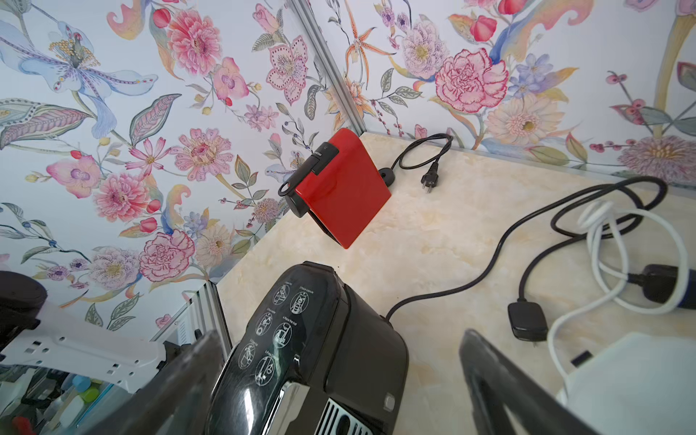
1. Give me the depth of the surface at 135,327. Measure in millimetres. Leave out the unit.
739
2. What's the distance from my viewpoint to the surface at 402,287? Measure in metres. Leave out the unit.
0.47
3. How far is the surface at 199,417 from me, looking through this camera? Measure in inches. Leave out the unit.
3
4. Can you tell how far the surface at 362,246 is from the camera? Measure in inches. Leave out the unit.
23
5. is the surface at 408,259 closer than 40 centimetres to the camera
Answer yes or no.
No.
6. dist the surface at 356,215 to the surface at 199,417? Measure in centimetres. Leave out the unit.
51
